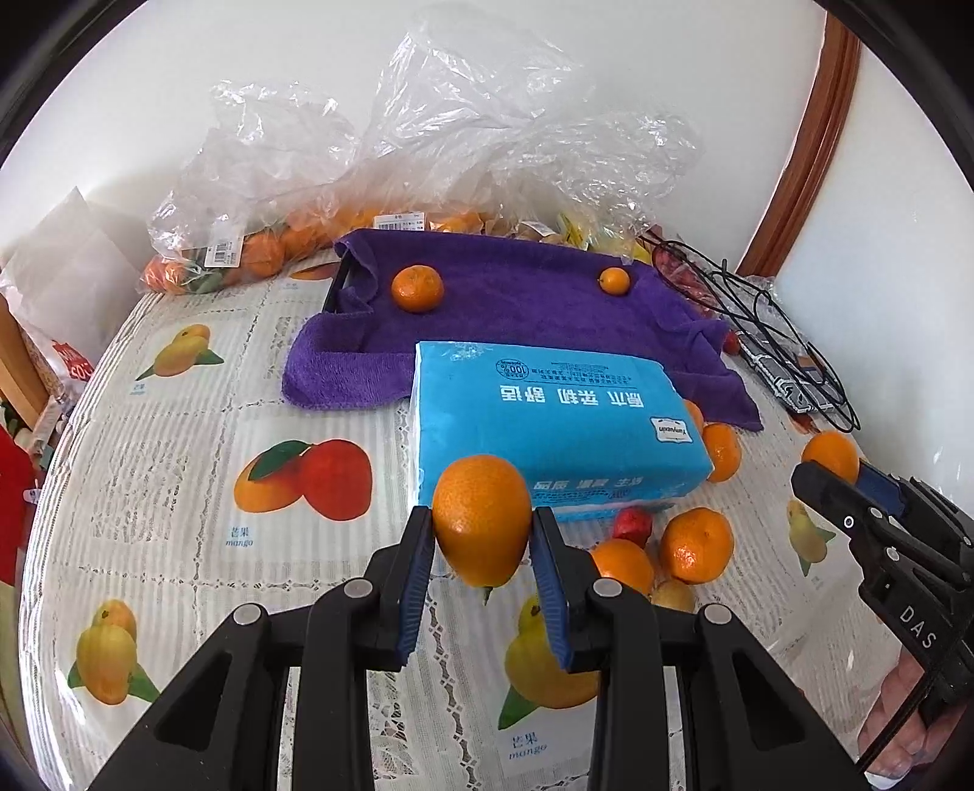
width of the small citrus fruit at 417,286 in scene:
4.2cm
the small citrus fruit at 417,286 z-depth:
27.7cm
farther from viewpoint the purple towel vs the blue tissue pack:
the purple towel
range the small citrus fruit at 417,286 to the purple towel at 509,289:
10.9cm
